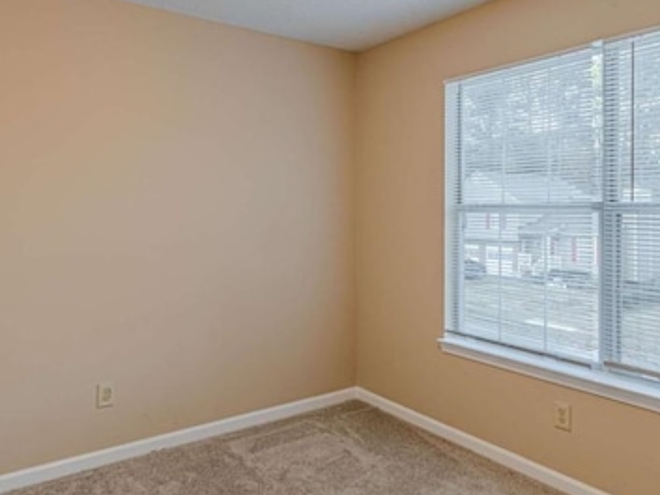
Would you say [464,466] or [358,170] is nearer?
[464,466]

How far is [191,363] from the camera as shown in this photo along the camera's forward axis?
3.42 m

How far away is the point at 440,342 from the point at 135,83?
212 centimetres

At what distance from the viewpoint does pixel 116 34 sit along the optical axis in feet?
10.1

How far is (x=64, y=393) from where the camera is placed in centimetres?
304

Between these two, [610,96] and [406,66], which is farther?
[406,66]

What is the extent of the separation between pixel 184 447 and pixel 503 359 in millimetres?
1721

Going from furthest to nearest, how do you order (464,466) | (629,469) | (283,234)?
(283,234)
(464,466)
(629,469)

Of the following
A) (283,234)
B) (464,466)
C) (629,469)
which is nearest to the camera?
(629,469)

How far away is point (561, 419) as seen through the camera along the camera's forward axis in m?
2.82

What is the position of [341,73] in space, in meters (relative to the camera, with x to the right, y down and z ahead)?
(0.07, -1.11, 3.93)

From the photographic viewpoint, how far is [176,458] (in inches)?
126

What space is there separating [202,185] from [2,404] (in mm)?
1407

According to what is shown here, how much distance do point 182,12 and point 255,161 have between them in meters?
0.89

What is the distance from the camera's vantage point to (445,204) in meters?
3.40

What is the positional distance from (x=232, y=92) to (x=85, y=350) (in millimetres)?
1564

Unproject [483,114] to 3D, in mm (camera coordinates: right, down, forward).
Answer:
(803, -697, 3211)

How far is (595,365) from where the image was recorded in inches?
108

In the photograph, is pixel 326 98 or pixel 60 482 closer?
pixel 60 482

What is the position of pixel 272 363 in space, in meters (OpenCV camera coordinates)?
(-0.34, 0.68, 3.73)

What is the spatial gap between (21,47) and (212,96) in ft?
3.11

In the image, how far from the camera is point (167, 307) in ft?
10.9

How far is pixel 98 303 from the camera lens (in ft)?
10.2
